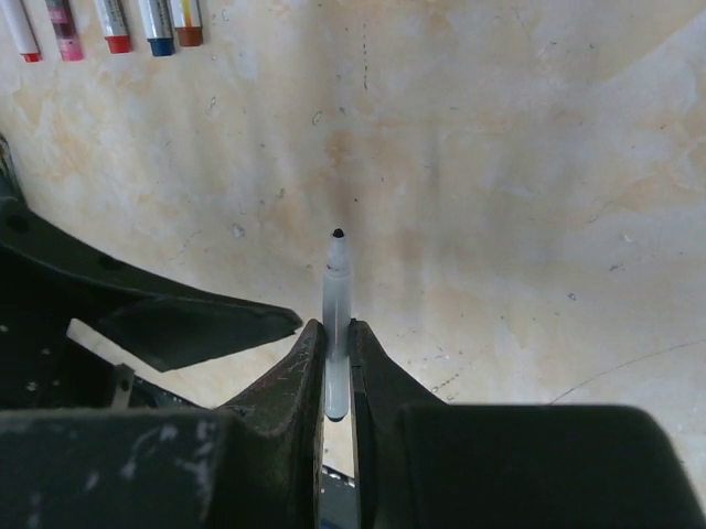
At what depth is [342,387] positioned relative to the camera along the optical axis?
0.483 feet

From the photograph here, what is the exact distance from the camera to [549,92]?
127mm

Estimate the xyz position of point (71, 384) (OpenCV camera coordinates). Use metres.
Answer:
(-0.117, 0.048, 0.178)

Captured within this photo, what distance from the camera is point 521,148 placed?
138 mm

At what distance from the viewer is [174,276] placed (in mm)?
290

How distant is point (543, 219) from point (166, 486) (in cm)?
14.1

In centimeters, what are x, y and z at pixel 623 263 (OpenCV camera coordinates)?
(8.6, -0.1, 13.6)

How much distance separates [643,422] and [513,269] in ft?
0.421

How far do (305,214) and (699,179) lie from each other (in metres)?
0.144

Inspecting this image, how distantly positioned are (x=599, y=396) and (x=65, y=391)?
20.6 centimetres

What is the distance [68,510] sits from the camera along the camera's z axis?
29mm

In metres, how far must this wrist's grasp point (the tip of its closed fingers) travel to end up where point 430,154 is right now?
0.069

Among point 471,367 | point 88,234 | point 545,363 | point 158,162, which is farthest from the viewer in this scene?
point 88,234

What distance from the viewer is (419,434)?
3.3cm

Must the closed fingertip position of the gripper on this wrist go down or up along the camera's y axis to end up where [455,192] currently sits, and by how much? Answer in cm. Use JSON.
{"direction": "up", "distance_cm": 4.8}

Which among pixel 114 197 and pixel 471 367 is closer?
pixel 471 367

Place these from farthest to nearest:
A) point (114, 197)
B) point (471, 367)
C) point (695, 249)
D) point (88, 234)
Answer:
point (88, 234) > point (114, 197) > point (471, 367) > point (695, 249)

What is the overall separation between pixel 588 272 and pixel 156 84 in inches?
8.53

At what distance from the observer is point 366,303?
8.03 inches

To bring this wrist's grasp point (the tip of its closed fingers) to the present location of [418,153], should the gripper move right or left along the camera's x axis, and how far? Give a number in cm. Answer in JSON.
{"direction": "right", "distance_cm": 2.8}

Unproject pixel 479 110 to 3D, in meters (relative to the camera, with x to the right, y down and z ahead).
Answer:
(0.041, -0.051, 0.140)

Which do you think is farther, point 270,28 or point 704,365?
point 270,28

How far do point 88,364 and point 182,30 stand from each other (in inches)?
5.95

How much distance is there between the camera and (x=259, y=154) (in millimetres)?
201

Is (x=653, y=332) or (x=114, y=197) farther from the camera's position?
(x=114, y=197)

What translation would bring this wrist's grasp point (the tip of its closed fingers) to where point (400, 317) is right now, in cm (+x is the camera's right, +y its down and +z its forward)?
(2.5, 0.2, 4.7)

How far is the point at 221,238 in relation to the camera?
0.244 meters
